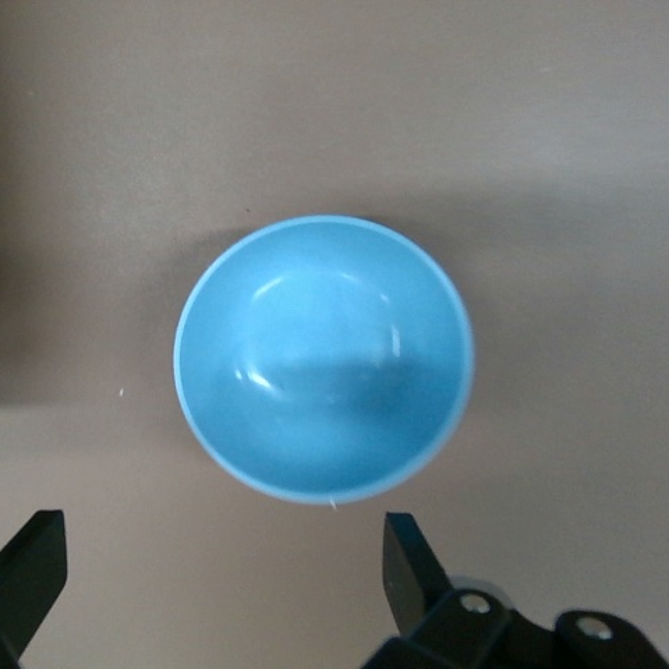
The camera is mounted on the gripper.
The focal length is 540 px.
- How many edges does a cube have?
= A cube has 12 edges.
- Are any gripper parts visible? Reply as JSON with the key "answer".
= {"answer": "yes"}
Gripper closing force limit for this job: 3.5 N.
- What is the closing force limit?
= The closing force limit is 3.5 N.
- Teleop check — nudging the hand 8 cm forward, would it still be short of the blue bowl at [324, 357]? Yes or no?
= yes
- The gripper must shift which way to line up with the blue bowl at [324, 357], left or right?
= right
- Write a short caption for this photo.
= A robot gripper approaches a round blue bowl on a plain surface.
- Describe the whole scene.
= A shiny blue bowl sits on a plain greyish-brown surface, seen from above. Black gripper fingers show at the bottom of the view, and soft shadows fall across the surface.
